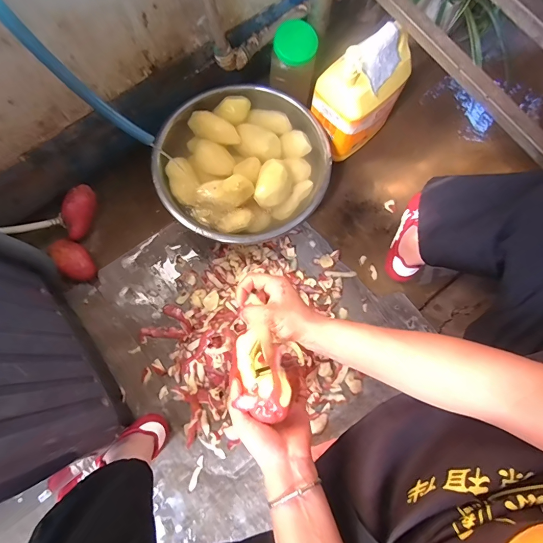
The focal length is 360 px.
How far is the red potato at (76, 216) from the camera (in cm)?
82.6
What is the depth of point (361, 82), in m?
0.720
